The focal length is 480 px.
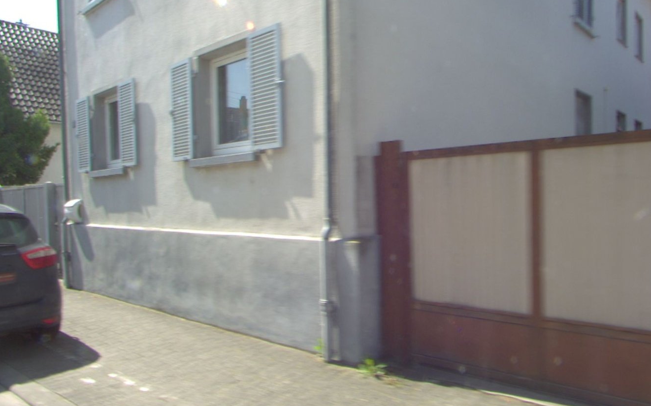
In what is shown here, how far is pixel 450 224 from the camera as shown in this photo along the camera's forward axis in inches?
156

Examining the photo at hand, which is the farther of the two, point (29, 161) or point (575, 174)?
point (29, 161)

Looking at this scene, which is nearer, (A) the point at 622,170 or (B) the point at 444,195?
(A) the point at 622,170

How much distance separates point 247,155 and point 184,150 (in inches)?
41.5

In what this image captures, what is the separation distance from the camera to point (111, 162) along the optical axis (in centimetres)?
852

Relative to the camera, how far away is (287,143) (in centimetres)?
495

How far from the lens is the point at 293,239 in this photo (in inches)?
191

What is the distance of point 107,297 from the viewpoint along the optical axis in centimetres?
811

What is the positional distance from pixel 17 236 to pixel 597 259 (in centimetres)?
573

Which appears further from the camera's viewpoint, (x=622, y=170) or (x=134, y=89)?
(x=134, y=89)

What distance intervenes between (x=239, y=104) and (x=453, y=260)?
11.3 feet

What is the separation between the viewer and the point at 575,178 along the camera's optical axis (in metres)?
3.25

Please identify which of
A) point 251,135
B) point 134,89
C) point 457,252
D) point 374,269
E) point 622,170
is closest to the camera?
point 622,170

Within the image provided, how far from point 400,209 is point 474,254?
2.48 ft

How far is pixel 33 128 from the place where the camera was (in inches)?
684

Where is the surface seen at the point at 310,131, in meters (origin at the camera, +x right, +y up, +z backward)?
(-0.13, 0.66, -4.69)

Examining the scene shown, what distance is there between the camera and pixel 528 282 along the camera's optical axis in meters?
3.49

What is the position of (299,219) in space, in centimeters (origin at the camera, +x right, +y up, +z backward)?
(-25, -16, -484)

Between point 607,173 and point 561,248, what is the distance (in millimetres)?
595

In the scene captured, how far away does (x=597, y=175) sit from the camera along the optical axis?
3.17 m

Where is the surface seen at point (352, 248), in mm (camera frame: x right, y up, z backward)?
(244, -382, -4220)

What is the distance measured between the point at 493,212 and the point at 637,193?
3.37ft

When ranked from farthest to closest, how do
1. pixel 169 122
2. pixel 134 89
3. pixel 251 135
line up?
pixel 134 89 > pixel 169 122 > pixel 251 135
